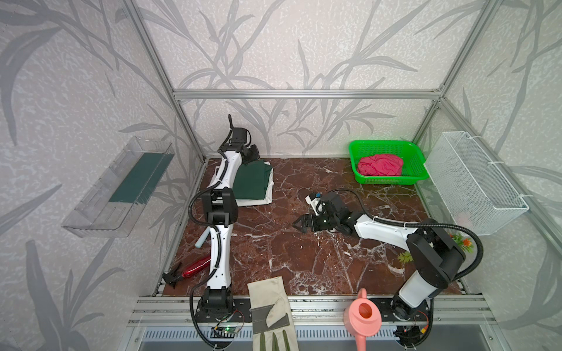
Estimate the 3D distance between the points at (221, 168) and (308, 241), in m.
0.47
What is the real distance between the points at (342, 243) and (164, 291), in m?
0.71
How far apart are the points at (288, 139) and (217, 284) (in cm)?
78.8
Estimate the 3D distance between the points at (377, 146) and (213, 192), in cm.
91.4
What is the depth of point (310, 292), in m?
0.79
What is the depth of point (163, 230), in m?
0.93
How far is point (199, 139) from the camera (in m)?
1.19
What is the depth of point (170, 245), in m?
0.96
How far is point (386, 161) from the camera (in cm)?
113.2
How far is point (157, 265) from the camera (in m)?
0.89
